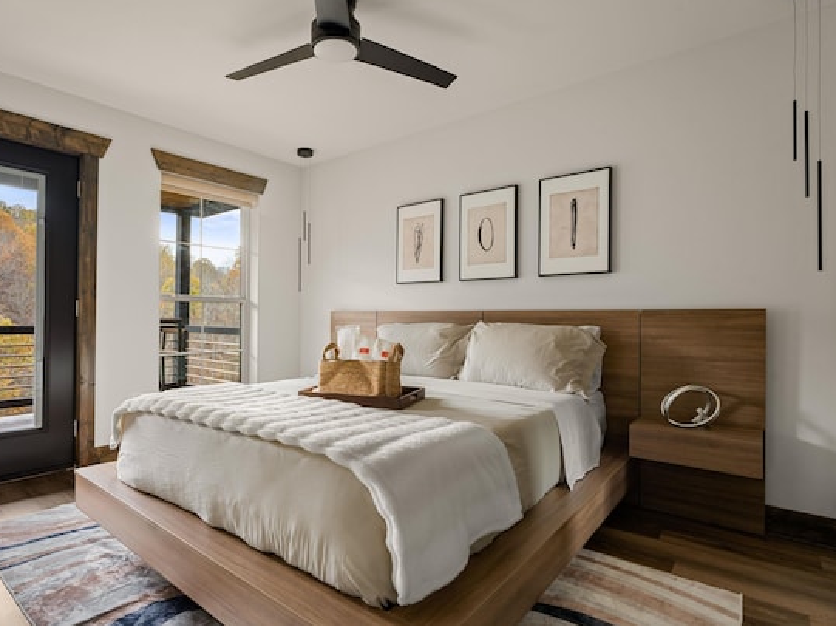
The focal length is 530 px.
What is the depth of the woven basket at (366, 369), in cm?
240.4
